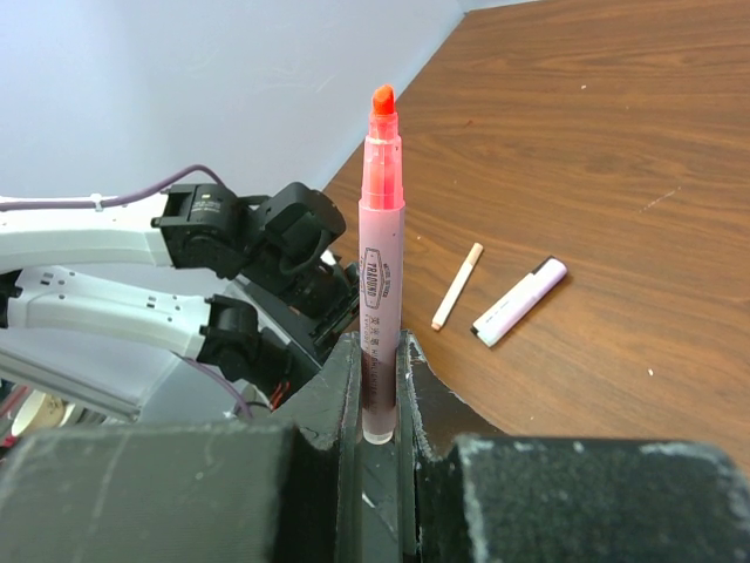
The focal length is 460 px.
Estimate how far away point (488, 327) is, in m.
0.500
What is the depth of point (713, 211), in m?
0.440
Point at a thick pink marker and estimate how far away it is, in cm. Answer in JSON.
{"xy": [381, 204], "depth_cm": 10.7}
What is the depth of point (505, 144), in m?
0.660
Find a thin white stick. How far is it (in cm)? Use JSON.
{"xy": [466, 266], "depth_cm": 57.1}
